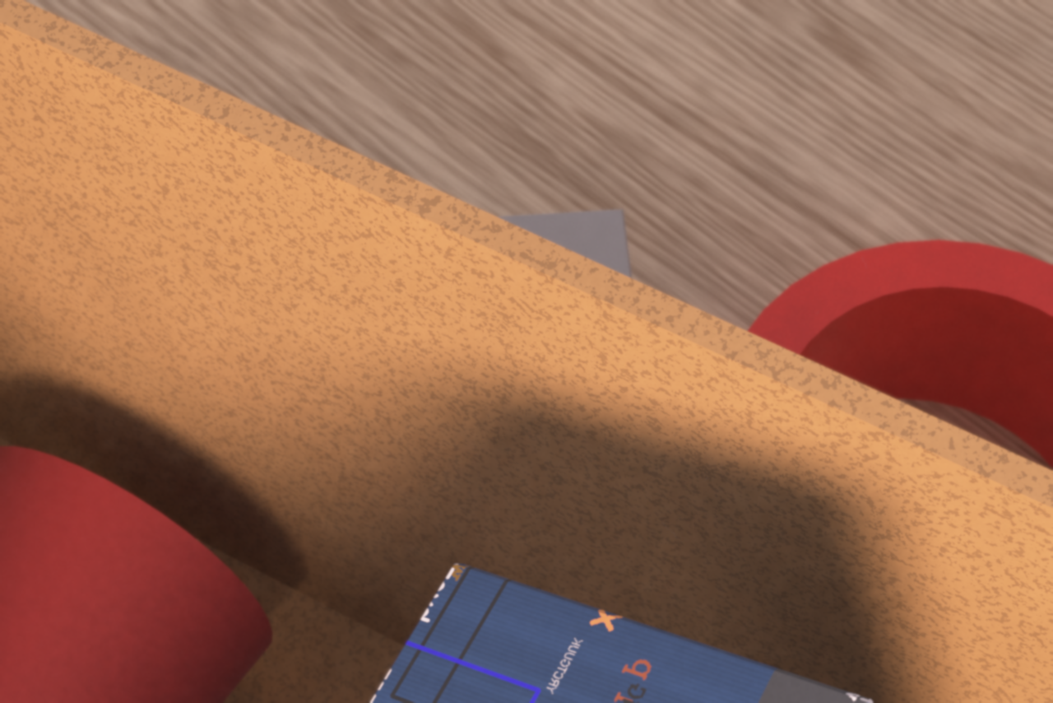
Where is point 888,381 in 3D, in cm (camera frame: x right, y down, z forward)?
(8.1, 0.7, 46.8)

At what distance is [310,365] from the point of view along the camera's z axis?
1.152 ft

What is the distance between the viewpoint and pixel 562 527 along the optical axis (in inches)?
13.88

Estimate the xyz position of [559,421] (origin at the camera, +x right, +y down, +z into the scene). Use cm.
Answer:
(0.5, 1.1, 32.2)

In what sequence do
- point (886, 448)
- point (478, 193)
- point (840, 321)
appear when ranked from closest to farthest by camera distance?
point (886, 448), point (840, 321), point (478, 193)

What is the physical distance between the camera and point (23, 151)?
34.0cm

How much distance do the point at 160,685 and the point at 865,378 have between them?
0.569 feet

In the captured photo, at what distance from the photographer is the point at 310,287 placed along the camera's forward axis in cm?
32.8

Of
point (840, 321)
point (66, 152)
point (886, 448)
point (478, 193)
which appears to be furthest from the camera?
point (478, 193)

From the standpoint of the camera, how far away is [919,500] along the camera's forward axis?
0.287 meters

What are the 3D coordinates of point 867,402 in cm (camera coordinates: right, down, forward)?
(4.6, 0.7, 28.0)

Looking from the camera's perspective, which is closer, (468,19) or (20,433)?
(20,433)

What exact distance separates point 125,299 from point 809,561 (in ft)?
0.430

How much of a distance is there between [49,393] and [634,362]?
0.559ft

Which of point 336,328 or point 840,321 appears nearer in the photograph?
point 336,328

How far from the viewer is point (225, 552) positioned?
17.65 inches

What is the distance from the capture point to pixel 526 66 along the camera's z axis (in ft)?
1.711

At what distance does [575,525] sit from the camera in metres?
0.349

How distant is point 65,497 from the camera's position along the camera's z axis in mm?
381

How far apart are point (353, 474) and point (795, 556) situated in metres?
0.095

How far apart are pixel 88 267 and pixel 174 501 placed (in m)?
0.088

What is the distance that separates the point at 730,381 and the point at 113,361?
0.150m
